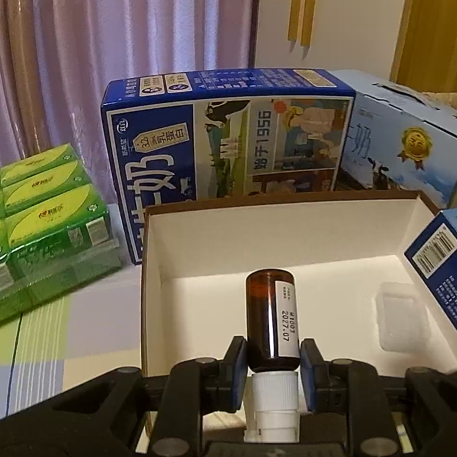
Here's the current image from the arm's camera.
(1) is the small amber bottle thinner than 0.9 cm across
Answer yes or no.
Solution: No
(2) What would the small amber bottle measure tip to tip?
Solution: Approximately 4.5 cm
